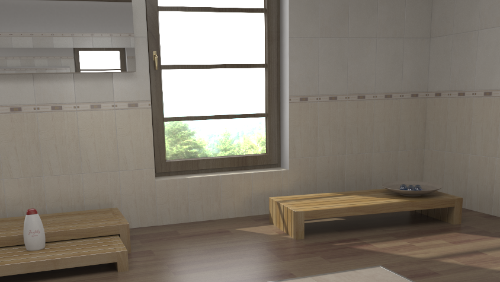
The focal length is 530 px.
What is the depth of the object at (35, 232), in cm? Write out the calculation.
Opposite edges: (31, 208), (35, 250)
Physical span: about 27.6 cm
Span in the image = sqrt((35 - 31)^2 + (250 - 208)^2) = 42 px
Distance from the camera = focal length * physical span / span in the image = 530 * 27.6 / 42 = 348.3 cm
